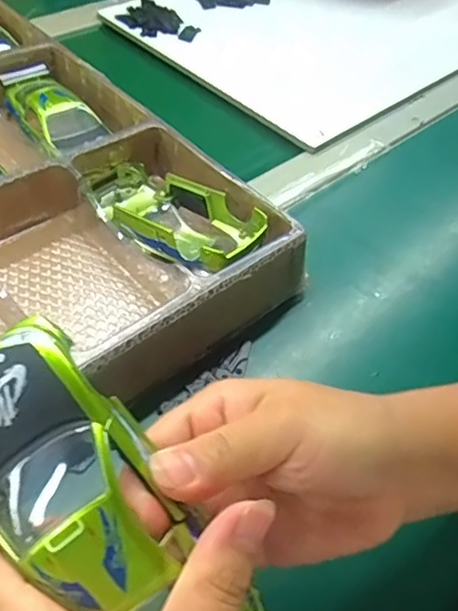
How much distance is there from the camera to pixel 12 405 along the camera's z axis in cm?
18.7

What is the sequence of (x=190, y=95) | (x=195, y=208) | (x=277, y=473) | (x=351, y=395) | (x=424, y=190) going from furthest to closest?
(x=190, y=95) > (x=424, y=190) > (x=195, y=208) > (x=351, y=395) > (x=277, y=473)

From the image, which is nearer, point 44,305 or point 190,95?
point 44,305

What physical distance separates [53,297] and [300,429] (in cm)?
21.5

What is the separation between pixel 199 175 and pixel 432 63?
1.991ft

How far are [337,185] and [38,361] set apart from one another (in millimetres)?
335

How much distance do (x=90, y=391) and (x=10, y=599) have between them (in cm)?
6.0

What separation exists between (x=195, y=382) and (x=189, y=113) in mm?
315

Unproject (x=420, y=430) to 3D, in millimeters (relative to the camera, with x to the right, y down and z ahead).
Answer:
(75, 48, 232)

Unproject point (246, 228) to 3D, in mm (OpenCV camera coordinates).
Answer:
(11, -50, 376)

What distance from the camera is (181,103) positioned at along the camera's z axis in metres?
0.560

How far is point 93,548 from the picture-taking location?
17.6 cm

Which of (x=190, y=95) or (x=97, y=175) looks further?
(x=190, y=95)

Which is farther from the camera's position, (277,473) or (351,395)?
(351,395)

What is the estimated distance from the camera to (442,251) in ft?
1.488

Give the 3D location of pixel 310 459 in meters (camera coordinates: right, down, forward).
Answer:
(0.027, 0.051, 0.201)

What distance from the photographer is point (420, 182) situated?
1.586ft

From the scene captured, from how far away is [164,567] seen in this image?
0.181 m

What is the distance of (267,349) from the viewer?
1.192ft

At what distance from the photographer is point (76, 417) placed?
0.187 metres

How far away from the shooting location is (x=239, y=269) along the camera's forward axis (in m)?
0.332

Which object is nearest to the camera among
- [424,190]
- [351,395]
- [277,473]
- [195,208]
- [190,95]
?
[277,473]
